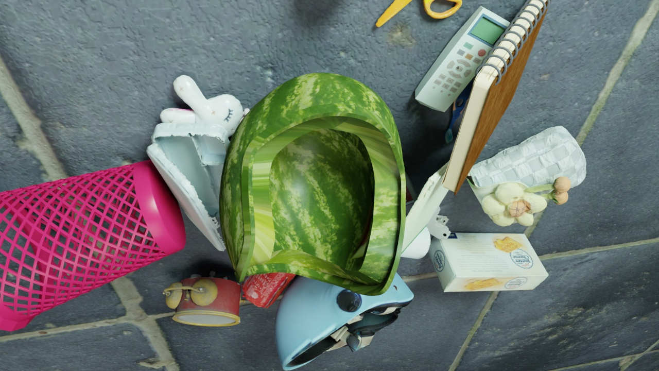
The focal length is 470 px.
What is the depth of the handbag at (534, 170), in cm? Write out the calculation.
Opposite edges: (481, 205), (584, 153)
True size ≈ 18.0 cm
Size in the image = √((584 - 481)² + (205 - 153)²) = 115 px
Distance = focal length · true size / size in the image = 470 · 18.0 / 115 = 73.6 cm
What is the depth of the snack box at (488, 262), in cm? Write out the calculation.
Opposite edges: (432, 264), (541, 261)
True size ≈ 21.2 cm
Size in the image = √((541 - 432)² + (264 - 261)²) = 109 px
Distance = focal length · true size / size in the image = 470 · 21.2 / 109 = 91.4 cm
